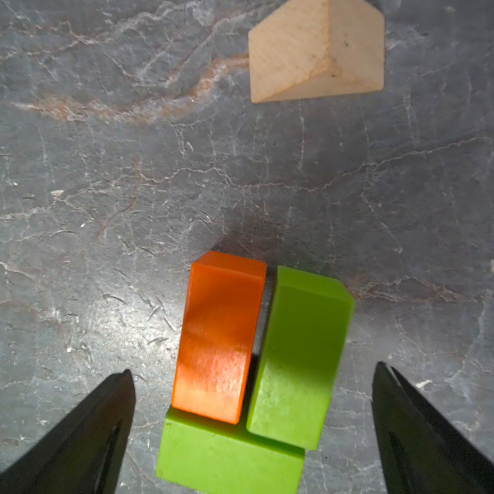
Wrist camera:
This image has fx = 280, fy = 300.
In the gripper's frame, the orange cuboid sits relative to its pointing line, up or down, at 1.1 centimeters up.
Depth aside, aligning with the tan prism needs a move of 2.1 centimeters right and 10.0 centimeters up.
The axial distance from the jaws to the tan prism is 5.5 centimeters.
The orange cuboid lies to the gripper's left.
